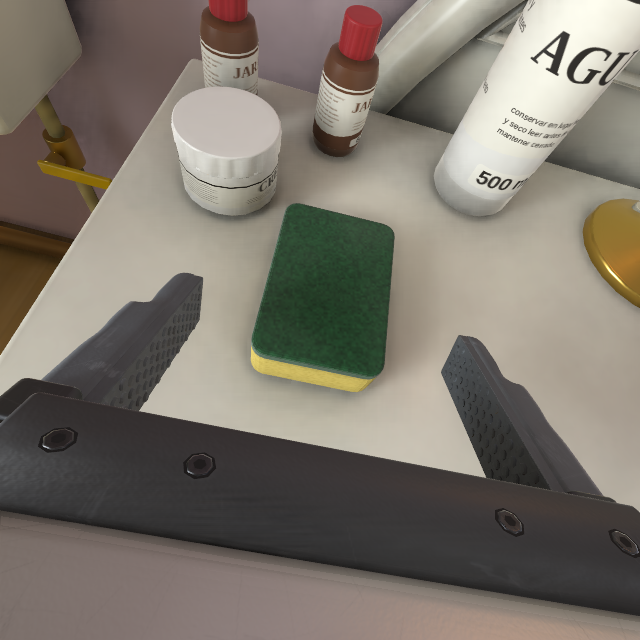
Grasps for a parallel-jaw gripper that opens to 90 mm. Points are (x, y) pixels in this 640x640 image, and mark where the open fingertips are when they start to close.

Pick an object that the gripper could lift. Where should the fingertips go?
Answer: [[160, 161], [293, 165]]

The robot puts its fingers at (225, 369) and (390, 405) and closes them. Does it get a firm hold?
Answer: No

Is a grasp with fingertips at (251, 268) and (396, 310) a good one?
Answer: Yes

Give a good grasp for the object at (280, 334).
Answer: [[247, 286], [395, 318]]

